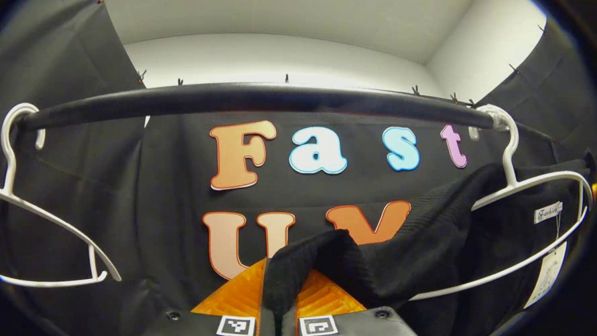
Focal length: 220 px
Find the distance between the spot at 242,198 and the spot at 148,152. In inches, please. Answer in JSON. Answer: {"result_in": 18.9}
Judge whether the spot at 318,64 lies more than 100 inches away from the camera. Answer in JSON. Answer: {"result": false}
I'd like the distance from the camera to the spot at 375,167. In inches, please. Answer in JSON. Answer: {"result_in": 31.6}
How far does the camera sit from the spot at 436,145, in inches? Answer in JSON. Answer: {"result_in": 32.2}
Along the viewing direction, how far away is the spot at 148,152, in inches? Answer in JSON. Answer: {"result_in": 29.2}
